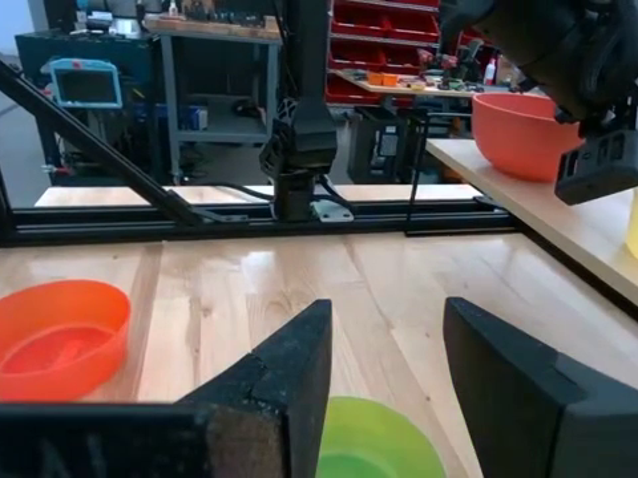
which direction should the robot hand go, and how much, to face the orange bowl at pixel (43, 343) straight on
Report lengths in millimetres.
Left by 271mm, then down by 156mm.
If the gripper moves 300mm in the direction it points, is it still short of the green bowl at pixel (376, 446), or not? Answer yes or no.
No.
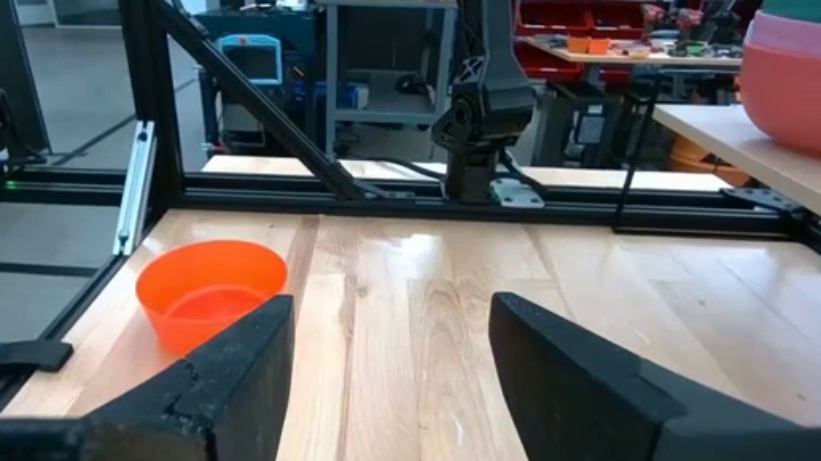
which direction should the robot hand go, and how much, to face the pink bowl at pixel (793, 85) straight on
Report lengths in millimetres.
Right by 306mm, then up by 22mm.
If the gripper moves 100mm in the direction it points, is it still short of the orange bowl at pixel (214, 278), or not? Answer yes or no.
Yes.
